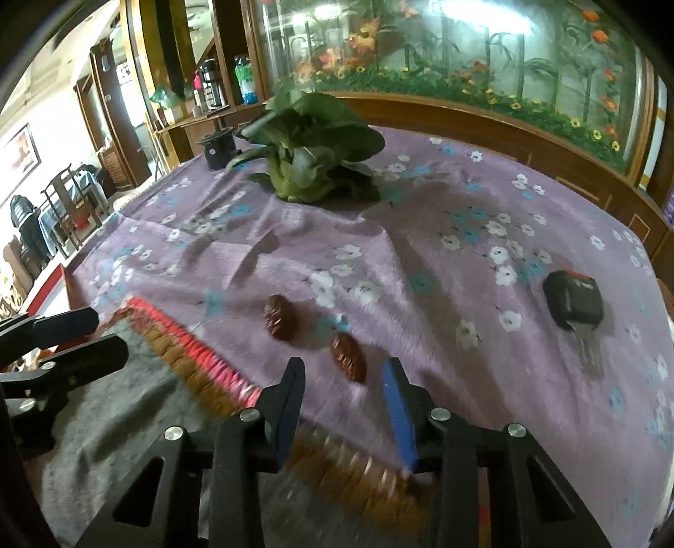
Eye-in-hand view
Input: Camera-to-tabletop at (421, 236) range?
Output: 209 mm.
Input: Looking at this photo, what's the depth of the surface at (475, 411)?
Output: 112 mm.
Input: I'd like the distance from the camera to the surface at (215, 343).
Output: 156 mm.
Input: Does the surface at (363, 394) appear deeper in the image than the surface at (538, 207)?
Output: No.
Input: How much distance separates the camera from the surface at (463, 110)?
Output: 696 mm.
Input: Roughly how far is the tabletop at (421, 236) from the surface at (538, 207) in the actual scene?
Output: 186 mm.
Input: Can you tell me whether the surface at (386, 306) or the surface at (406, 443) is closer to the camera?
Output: The surface at (406, 443).
